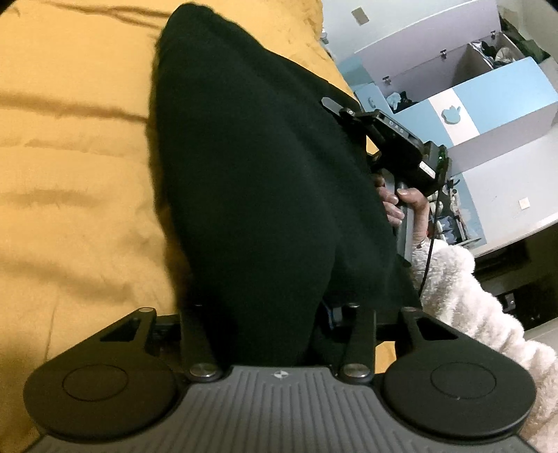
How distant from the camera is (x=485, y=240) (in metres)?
1.484

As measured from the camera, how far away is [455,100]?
118.6 centimetres

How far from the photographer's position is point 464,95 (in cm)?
114.4

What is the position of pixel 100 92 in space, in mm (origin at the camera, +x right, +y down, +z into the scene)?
(-142, -110, 144)

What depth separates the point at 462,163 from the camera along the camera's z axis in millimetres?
1459

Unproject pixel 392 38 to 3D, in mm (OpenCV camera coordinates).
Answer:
(711, -1253, 1209)

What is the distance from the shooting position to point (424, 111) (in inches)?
52.45

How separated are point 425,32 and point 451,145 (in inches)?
31.65

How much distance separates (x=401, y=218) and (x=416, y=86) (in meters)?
1.812

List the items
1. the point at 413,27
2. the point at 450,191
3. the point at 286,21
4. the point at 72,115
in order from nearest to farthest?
1. the point at 72,115
2. the point at 286,21
3. the point at 413,27
4. the point at 450,191

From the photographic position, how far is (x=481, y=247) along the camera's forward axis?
1.482m

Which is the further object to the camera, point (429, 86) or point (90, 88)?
point (429, 86)

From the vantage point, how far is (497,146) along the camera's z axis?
4.121 feet

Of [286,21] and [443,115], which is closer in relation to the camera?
[286,21]

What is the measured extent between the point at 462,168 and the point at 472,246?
57.5 cm

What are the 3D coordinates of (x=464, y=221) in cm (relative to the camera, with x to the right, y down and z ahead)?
(134.1, -8.7, 157.0)

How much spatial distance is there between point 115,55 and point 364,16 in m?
1.969

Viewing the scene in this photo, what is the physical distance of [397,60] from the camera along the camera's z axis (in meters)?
1.379

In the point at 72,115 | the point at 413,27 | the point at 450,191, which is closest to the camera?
the point at 72,115

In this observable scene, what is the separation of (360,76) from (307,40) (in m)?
1.048

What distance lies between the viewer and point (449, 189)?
5.060ft

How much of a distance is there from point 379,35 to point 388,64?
1.178 ft

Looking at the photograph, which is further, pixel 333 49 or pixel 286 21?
pixel 333 49
